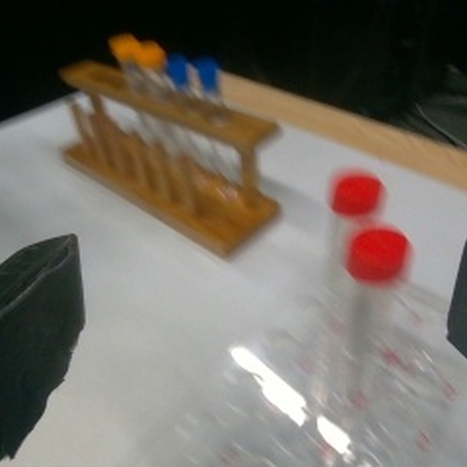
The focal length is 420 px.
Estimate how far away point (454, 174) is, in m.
0.41
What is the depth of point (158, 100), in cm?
34.2
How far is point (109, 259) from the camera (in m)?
0.33
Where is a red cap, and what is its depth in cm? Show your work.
Position in the image: (380, 246)
Edge pixels: (349, 253), (407, 253)
Size in the image = 407 - 349 = 58 px
Real size: about 1.8 cm
Depth = focal length * real size / size in the image = 420 * 1.8 / 58 = 13.0 cm
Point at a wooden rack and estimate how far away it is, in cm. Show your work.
Position in the image: (216, 209)
Edge pixels: (146, 210), (184, 98)
Size in the image = sqrt((184 - 146)^2 + (210 - 98)^2) = 118 px
Real size: about 10.0 cm
Depth = focal length * real size / size in the image = 420 * 10.0 / 118 = 35.6 cm
